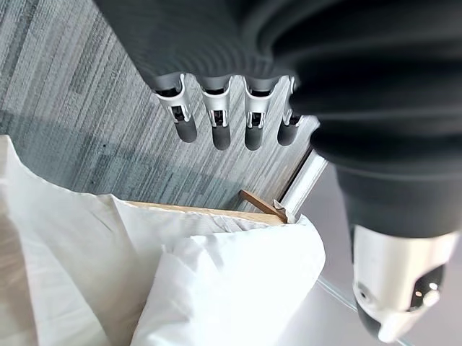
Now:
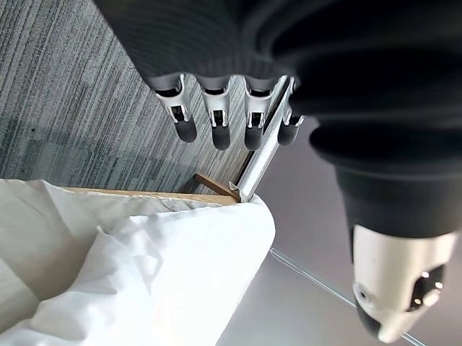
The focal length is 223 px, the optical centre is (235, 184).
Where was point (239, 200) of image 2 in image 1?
[285, 220]
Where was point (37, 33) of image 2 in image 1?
[114, 57]
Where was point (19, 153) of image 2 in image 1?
[91, 166]
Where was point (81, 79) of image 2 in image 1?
[149, 100]
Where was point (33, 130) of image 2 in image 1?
[104, 145]
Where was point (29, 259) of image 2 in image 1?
[97, 279]
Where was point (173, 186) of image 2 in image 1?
[219, 201]
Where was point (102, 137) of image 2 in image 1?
[162, 153]
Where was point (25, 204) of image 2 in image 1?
[96, 218]
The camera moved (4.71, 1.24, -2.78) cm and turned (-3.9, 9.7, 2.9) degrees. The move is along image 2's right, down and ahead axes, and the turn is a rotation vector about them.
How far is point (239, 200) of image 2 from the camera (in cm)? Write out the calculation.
In image 1: (285, 220)
Lens distortion: small
Without the rotation = (285, 220) rotated by (3.9, -9.7, -2.9) degrees = (248, 202)
Shift in x = 248 - 239 = 9 px, too small to triangulate
Depth ≈ 119.2 cm
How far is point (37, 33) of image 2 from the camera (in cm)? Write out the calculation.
In image 1: (114, 57)
Lens distortion: small
Without the rotation = (114, 57) rotated by (3.9, -9.7, -2.9) degrees = (44, 27)
Shift in x = 44 - 37 = 7 px, too small to triangulate
Depth ≈ 50.3 cm
